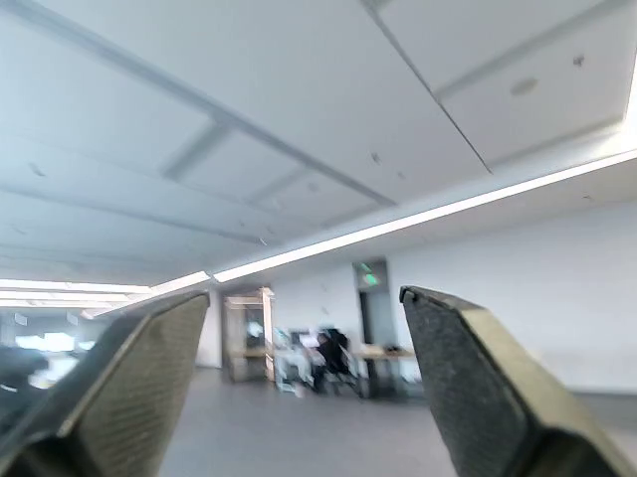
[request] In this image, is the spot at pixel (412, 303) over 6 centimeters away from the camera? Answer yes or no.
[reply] Yes.
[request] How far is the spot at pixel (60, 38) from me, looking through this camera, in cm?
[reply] 115.0 centimeters.
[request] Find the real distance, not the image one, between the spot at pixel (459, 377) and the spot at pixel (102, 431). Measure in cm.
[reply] 7.3 centimeters.
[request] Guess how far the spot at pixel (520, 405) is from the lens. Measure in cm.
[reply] 5.6 centimeters.
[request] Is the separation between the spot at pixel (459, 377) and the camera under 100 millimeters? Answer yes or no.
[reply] Yes.
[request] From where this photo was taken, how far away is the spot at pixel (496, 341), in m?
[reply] 0.066 meters.
